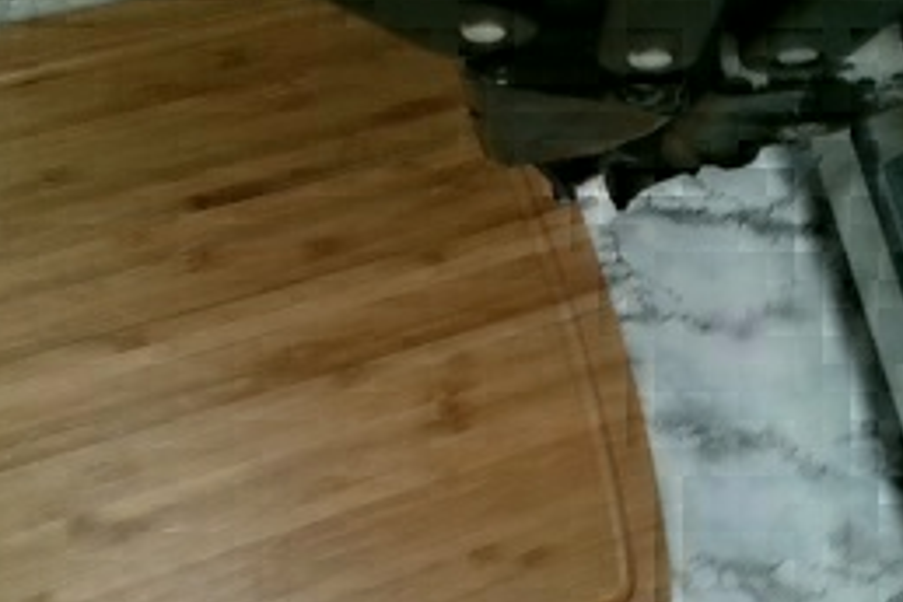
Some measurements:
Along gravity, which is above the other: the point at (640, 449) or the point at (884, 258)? point at (884, 258)
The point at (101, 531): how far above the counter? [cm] 1.9
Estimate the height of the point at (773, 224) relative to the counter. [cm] 0.0
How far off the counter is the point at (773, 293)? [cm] 0.0
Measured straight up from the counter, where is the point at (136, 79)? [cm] 1.9
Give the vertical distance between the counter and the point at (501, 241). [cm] 1.8
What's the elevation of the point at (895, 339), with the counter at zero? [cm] 3.9
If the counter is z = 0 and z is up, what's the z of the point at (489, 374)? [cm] 1.8
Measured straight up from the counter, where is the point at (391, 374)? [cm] 1.8
